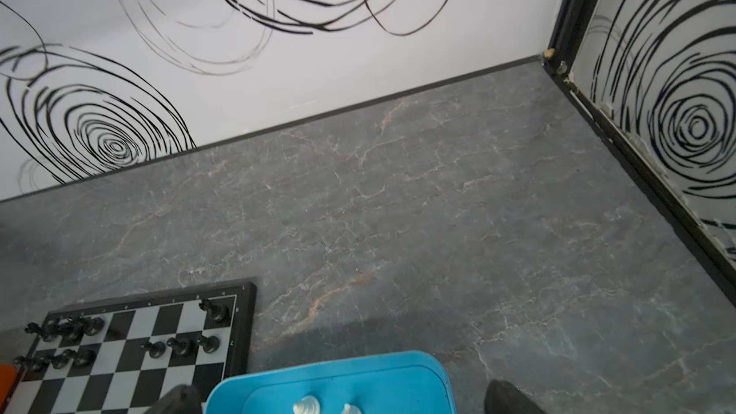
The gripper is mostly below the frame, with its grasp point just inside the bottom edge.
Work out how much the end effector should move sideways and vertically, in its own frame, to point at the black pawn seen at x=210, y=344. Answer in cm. You'd move 12.5 cm left and 13.9 cm down.
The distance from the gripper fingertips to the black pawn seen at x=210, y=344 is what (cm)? I estimate 24.1 cm.
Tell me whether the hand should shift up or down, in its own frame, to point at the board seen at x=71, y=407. It's down.
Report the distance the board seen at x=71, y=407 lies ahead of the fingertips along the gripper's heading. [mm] 133 mm more.
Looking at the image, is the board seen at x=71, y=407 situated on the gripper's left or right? For the board seen at x=71, y=407, it's left.
